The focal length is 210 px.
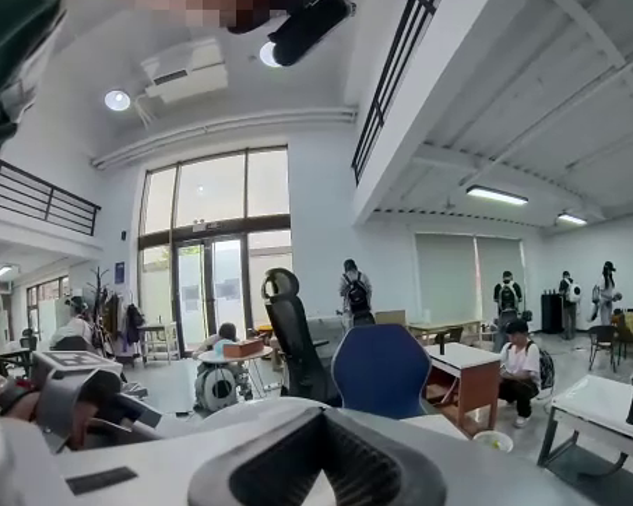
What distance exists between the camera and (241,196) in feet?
13.821

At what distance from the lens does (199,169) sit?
14.390ft

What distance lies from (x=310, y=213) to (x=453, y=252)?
9.652 ft

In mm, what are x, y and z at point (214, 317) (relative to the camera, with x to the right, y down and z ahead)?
(-1986, 1181, 3705)

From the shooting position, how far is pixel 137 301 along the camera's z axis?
357.1 centimetres

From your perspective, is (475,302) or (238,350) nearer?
(238,350)

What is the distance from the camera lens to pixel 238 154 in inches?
175.02

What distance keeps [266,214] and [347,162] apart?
73.68 inches

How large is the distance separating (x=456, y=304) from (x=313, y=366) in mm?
3934

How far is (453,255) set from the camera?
12.648 feet

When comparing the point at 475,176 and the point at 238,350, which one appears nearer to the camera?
the point at 238,350

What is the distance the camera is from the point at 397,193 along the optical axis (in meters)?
3.242

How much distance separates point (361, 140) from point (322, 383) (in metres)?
3.655

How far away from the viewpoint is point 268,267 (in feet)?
12.932

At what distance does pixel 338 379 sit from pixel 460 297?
403.2 cm

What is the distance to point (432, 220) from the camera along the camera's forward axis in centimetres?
395.1

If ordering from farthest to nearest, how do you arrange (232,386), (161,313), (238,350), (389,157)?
(161,313) > (389,157) > (232,386) > (238,350)

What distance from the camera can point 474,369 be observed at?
0.991 m

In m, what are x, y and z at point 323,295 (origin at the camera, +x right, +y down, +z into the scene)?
(0.119, 0.736, 3.598)

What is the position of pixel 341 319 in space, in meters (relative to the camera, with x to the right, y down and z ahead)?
(0.386, 1.009, 3.085)

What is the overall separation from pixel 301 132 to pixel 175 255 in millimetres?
3568

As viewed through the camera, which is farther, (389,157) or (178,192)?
(178,192)

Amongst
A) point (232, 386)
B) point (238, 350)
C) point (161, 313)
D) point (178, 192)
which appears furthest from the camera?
point (178, 192)
